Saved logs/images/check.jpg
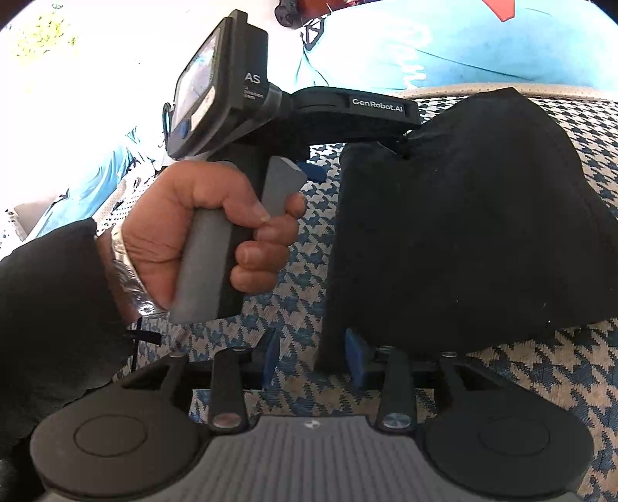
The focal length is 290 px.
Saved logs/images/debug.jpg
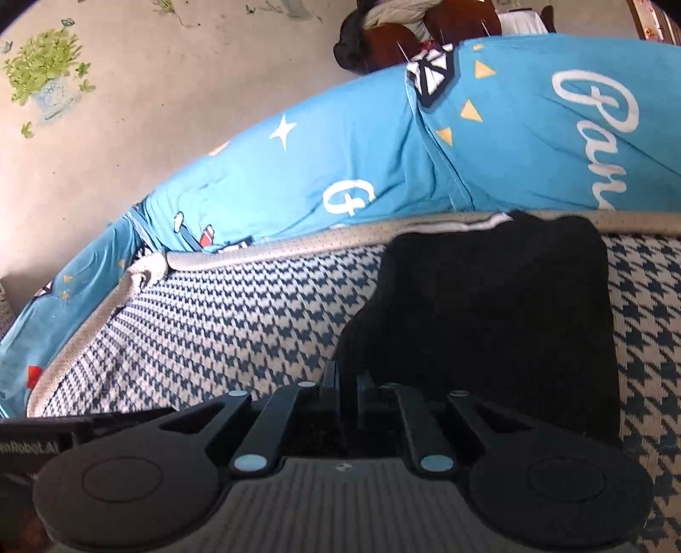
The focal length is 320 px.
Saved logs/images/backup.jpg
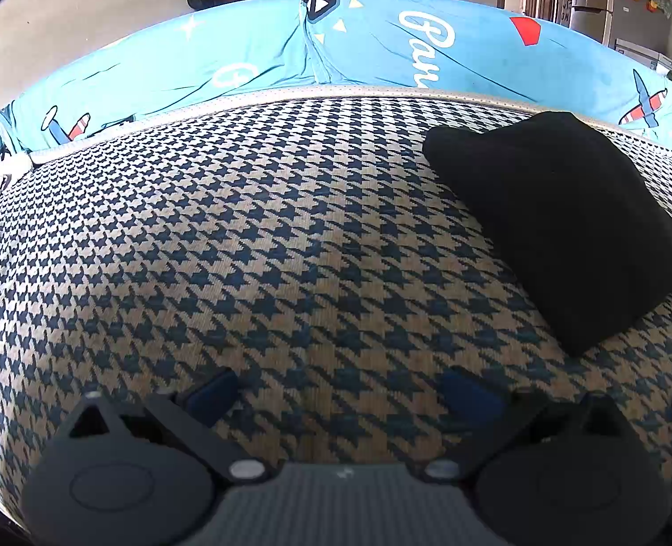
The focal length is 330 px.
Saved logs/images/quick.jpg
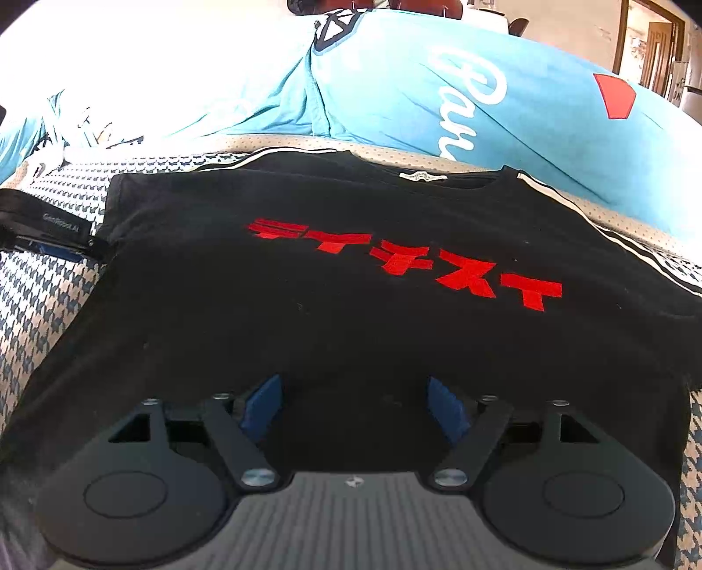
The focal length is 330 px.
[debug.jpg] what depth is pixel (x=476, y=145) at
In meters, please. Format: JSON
{"result_m": 0.255}
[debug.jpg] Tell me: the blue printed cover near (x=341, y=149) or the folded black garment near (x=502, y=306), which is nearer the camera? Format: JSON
{"result": "folded black garment"}
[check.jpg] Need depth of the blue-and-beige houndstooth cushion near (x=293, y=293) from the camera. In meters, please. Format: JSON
{"result_m": 0.218}
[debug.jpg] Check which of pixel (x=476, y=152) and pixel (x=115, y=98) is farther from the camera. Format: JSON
{"result": "pixel (x=115, y=98)"}
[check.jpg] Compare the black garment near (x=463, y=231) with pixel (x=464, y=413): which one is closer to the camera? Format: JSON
{"result": "pixel (x=464, y=413)"}
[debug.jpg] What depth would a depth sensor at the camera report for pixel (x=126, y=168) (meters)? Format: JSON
{"result_m": 0.850}
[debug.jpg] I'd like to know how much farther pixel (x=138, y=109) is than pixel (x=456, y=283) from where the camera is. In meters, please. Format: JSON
{"result_m": 0.636}
